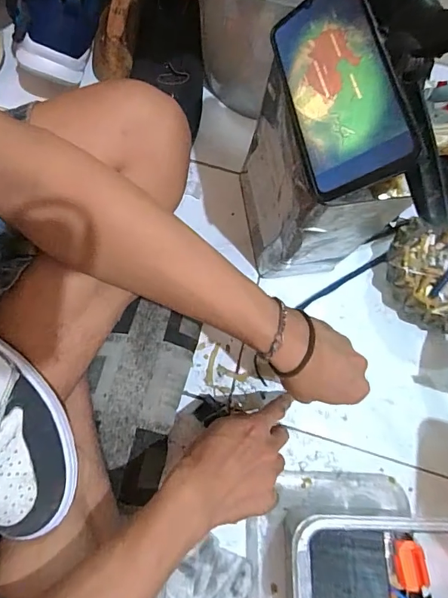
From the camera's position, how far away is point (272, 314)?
1.104 ft

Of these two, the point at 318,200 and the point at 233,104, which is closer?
the point at 318,200

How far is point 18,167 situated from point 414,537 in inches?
20.50

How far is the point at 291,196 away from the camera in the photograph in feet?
1.195

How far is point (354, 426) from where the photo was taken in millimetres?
517

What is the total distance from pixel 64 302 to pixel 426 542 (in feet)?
1.460

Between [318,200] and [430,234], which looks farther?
[430,234]

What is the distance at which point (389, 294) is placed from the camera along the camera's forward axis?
0.550 metres

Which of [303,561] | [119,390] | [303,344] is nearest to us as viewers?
[303,344]

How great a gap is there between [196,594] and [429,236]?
18.95 inches

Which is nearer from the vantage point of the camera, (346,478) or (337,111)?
(337,111)

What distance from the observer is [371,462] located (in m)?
0.511

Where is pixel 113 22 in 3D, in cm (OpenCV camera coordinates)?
(-15.2, -38.0, 50.4)

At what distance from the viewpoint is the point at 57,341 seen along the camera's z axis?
36.0cm

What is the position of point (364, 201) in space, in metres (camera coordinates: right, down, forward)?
(0.107, -0.078, 0.318)

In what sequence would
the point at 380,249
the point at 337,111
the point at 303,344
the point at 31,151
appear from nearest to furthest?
the point at 31,151 → the point at 337,111 → the point at 303,344 → the point at 380,249

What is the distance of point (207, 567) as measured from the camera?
0.460m

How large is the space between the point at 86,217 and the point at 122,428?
25.8cm

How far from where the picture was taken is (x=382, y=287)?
55.2cm

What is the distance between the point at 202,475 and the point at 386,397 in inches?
10.04

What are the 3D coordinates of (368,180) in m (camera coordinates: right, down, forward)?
(0.100, -0.085, 0.286)

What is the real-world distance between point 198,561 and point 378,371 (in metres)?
0.285

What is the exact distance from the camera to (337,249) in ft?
1.418
